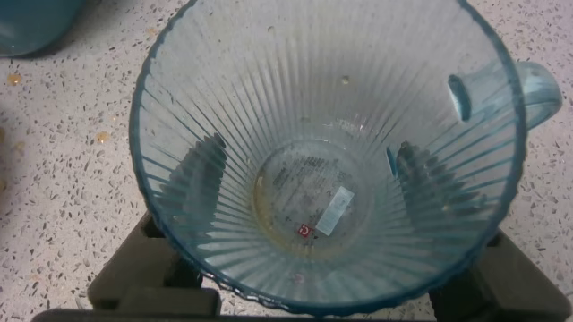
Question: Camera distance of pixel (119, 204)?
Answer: 16.9cm

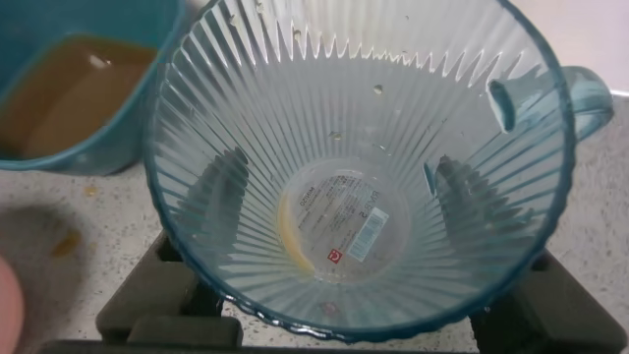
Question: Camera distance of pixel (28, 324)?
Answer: 23.4cm

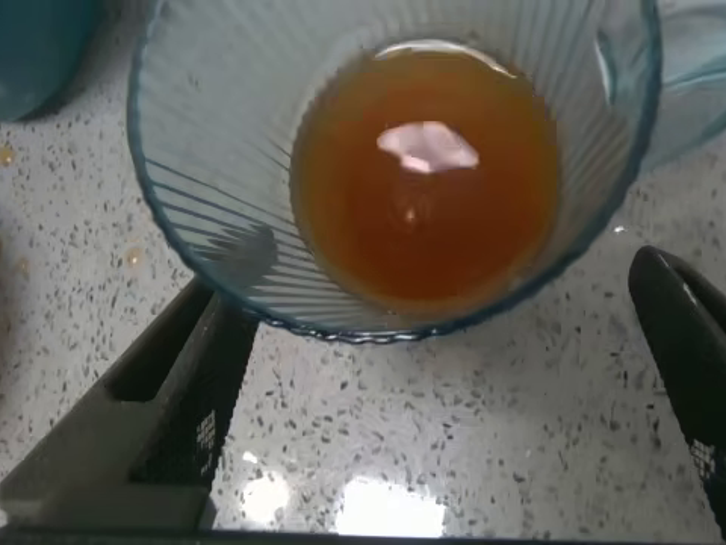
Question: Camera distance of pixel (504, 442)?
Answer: 16.4cm

